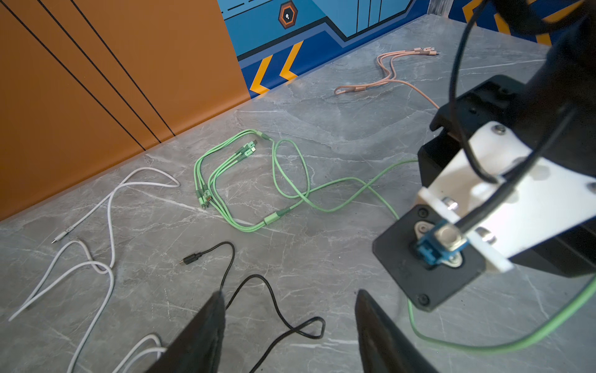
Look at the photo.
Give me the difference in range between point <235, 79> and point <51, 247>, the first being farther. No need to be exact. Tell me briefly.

Depth difference is 131 mm.

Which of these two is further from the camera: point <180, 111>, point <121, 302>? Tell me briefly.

Point <180, 111> is further away.

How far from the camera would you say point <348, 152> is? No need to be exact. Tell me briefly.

It's about 352 mm away.

